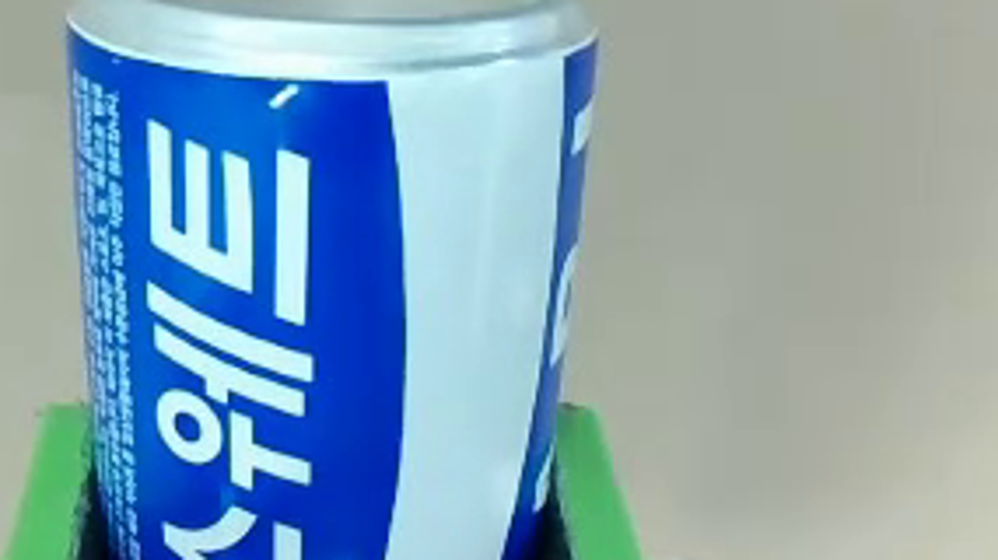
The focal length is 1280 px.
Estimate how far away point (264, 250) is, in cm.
10.3
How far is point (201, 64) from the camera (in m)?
0.099
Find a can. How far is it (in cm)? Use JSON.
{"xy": [327, 117], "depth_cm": 9.8}
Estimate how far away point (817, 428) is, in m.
0.317
